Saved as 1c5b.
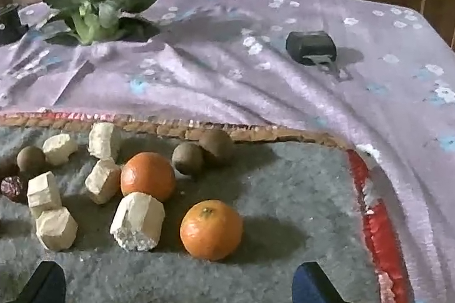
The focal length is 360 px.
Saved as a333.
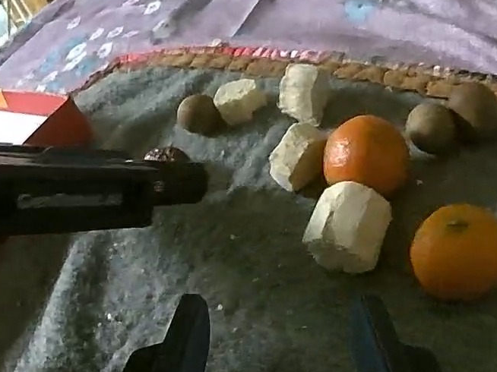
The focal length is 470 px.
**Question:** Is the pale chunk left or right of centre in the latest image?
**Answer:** right

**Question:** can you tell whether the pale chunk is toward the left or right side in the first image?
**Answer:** left

